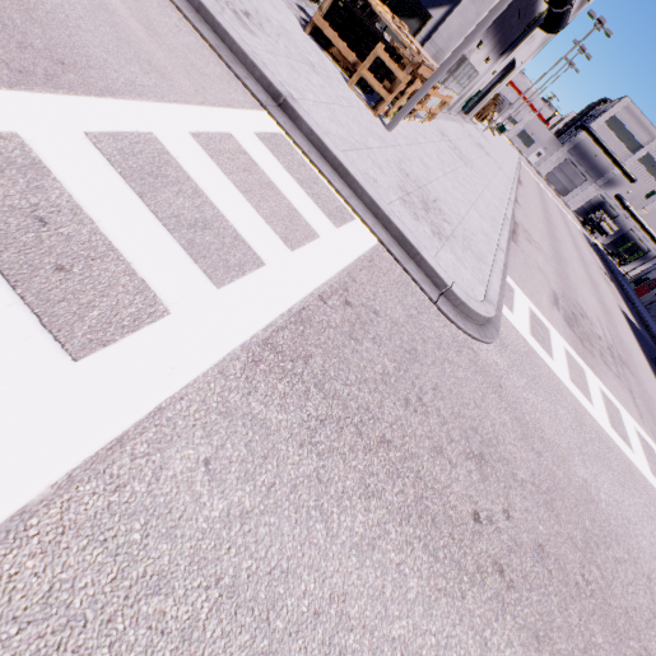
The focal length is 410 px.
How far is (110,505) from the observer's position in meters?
2.17

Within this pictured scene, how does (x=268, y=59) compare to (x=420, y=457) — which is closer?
(x=420, y=457)

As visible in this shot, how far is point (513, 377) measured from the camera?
7.38m

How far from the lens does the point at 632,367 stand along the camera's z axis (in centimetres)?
1706

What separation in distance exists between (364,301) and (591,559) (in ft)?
14.5

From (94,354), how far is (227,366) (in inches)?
38.2

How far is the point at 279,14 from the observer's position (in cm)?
986

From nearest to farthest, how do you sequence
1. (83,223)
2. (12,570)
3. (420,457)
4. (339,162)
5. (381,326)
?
(12,570), (83,223), (420,457), (381,326), (339,162)

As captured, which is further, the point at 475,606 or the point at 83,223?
the point at 475,606

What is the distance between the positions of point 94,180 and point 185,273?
108 cm

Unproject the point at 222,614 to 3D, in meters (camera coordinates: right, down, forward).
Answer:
(-0.59, 1.57, 2.27)

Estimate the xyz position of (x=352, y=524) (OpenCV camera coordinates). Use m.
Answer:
(0.18, 1.50, 3.21)

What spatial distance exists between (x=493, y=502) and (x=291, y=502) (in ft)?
9.34

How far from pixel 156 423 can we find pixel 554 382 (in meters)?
8.56

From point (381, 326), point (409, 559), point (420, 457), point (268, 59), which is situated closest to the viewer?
point (409, 559)

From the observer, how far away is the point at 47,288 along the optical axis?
2539 mm

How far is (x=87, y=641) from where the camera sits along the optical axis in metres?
1.84

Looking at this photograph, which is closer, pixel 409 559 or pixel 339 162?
pixel 409 559

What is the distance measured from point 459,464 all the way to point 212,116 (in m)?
5.30

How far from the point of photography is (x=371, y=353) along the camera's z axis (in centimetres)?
471

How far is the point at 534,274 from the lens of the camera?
47.2 ft

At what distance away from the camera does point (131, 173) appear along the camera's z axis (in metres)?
3.63

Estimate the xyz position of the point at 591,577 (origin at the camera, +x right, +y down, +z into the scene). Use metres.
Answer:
(3.21, 3.04, 5.30)
